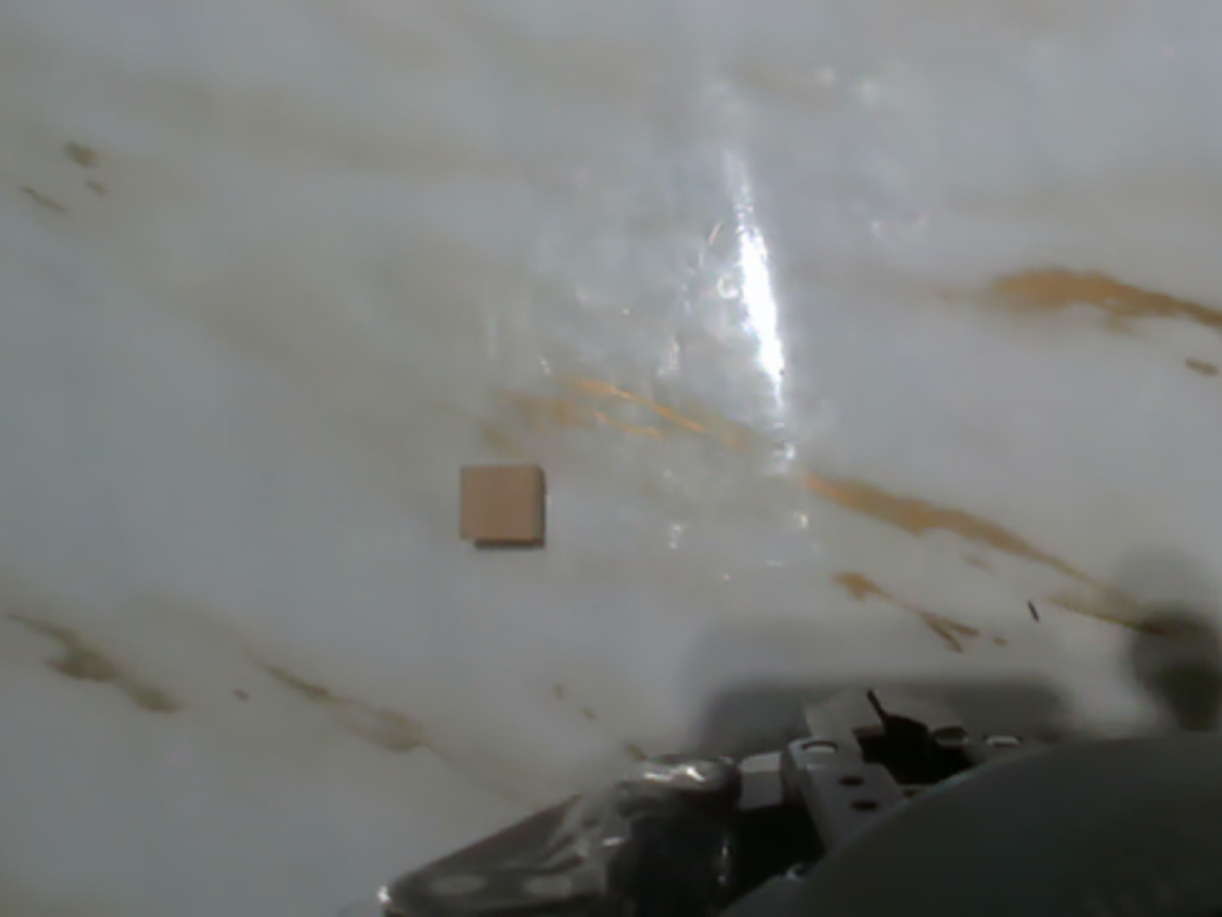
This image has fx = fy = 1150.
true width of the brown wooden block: 2.2 centimetres.
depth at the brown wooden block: 30.9 centimetres.
